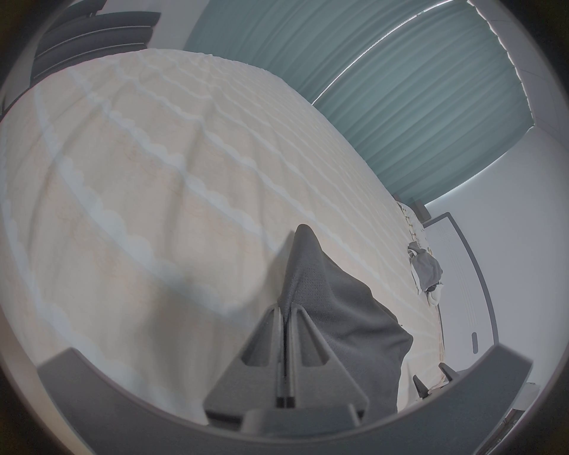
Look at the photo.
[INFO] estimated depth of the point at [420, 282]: 0.52 m
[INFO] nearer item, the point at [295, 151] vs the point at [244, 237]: The point at [244, 237]
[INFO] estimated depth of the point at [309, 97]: 1.15 m
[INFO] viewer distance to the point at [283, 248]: 0.16 m
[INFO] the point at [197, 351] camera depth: 0.08 m
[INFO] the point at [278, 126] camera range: 0.30 m
